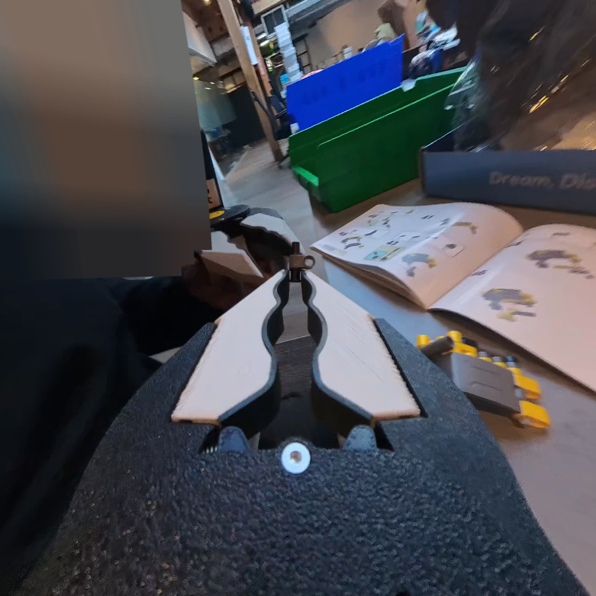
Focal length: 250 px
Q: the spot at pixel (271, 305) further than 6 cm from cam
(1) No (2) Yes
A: 2
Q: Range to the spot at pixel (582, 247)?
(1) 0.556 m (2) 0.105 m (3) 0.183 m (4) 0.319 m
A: 3
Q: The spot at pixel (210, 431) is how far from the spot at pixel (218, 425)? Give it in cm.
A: 0.2 cm
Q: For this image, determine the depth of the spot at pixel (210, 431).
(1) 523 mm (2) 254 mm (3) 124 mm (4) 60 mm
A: 4
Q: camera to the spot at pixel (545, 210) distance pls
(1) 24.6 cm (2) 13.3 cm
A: 1
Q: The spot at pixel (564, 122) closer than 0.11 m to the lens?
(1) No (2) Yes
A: 1
